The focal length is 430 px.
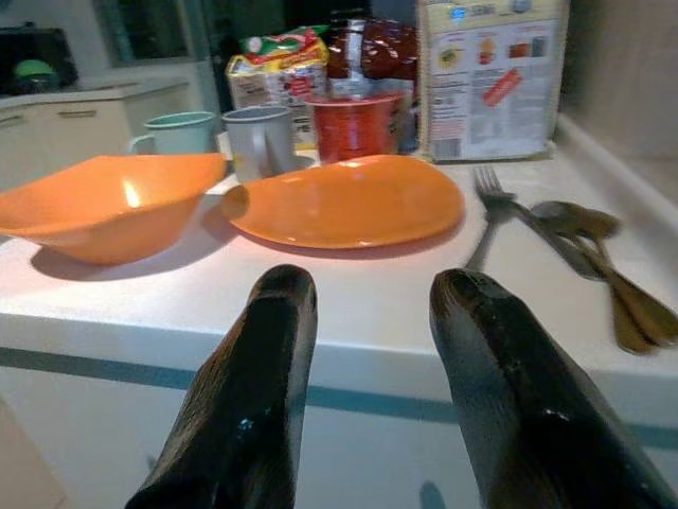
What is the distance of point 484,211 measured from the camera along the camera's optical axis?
367 millimetres

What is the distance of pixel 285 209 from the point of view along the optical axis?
16.00 inches

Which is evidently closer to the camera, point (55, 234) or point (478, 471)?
point (478, 471)

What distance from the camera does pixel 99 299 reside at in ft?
0.980

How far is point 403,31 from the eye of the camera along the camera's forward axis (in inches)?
21.58

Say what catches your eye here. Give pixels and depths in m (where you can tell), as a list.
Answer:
- orange plate (345, 199)
- red cup (356, 125): 0.489 m
- orange bowl (105, 206): 0.405 m
- carton (486, 75): 0.454 m
- fork (488, 216): 0.357 m

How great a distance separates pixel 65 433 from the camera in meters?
0.387

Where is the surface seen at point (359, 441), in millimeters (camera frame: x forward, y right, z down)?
(288, 14, 129)

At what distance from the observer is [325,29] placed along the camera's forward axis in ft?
2.179

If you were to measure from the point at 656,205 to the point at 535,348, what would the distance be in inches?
11.57

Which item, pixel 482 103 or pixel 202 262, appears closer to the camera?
pixel 202 262

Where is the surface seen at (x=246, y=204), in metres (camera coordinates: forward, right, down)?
(0.413, -0.089, -0.043)

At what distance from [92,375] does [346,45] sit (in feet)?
1.564

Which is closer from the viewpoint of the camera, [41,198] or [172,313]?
[172,313]

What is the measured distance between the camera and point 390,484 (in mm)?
303

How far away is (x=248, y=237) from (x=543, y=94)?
341 mm

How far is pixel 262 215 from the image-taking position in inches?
15.42

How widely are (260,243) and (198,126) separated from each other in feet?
0.674
